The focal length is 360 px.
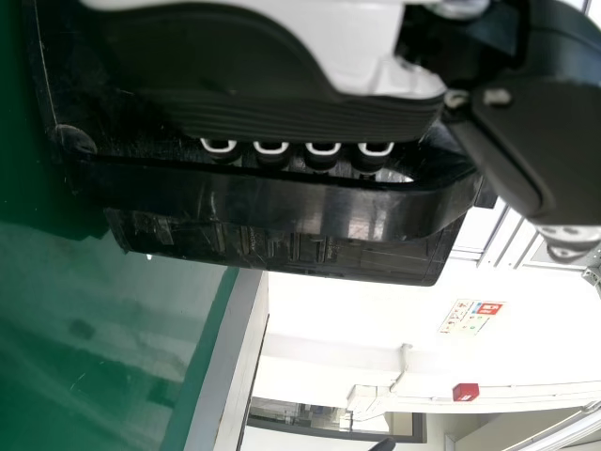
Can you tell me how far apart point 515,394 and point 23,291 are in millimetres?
1635

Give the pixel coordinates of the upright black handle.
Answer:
(282, 202)

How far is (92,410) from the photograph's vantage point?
249 mm

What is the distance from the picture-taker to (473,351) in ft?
3.700

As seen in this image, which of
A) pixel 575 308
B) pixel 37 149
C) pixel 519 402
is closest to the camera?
pixel 37 149

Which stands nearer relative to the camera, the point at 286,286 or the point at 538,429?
the point at 286,286

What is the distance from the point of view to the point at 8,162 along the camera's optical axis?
0.511 ft

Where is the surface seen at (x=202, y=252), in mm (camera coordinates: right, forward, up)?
(-71, 235, -25)

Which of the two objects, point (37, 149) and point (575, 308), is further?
point (575, 308)

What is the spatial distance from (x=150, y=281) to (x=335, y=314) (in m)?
0.796

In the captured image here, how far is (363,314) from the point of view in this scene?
1.058 m

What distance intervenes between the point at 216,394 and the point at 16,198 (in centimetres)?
51.2

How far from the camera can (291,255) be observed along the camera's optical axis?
0.723 feet

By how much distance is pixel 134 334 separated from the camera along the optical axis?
32.7cm

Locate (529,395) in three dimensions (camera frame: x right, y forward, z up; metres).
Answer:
(0.937, 1.251, -0.766)

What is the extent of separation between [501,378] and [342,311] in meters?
0.788

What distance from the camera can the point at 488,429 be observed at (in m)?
2.191

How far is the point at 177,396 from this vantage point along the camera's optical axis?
455 mm
